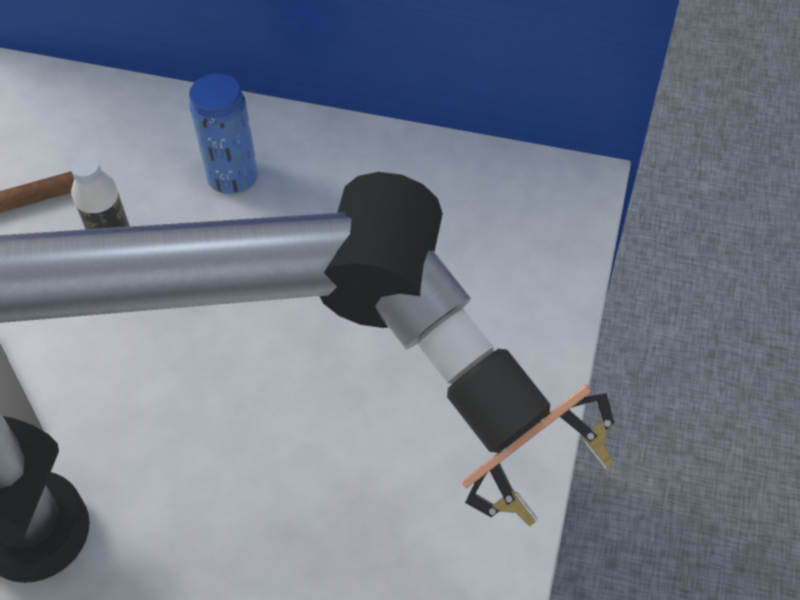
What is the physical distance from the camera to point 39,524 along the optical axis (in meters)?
1.002

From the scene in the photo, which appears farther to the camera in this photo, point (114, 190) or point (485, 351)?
point (114, 190)

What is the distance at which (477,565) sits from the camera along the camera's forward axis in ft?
3.411

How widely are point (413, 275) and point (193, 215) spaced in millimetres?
589

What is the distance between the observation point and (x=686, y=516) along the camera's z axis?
2.004 metres

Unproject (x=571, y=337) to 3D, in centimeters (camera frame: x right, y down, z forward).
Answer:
(18.7, 4.1, 118.7)

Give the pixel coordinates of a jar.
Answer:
(223,133)

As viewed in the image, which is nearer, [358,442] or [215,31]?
[358,442]

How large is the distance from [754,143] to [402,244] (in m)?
1.972

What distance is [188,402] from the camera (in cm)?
114.6

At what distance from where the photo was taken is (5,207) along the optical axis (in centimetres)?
128.5

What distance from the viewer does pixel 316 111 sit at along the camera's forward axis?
1.388 meters

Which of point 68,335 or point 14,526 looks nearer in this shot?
point 14,526

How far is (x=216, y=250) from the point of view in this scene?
2.472 ft

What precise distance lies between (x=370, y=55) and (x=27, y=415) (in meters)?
0.569

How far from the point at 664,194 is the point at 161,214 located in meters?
1.457

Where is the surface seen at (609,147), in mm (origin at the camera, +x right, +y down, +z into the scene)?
(255, -186, 1324)

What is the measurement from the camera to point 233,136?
1.229 m
